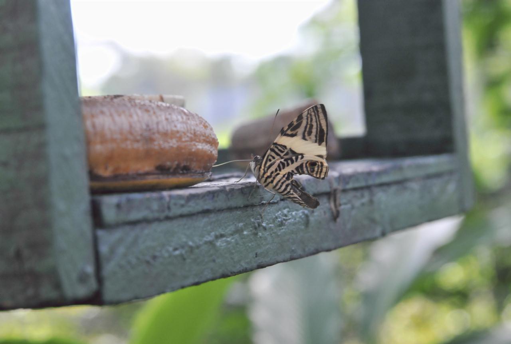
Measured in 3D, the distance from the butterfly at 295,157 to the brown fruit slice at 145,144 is seven centimetres.
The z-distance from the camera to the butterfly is thirty-two centimetres.
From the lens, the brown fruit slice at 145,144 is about twenty-eight centimetres away.
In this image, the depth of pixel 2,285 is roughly twenty-five centimetres.
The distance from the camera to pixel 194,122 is twenty-nine centimetres.
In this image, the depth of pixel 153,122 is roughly twenty-eight centimetres.
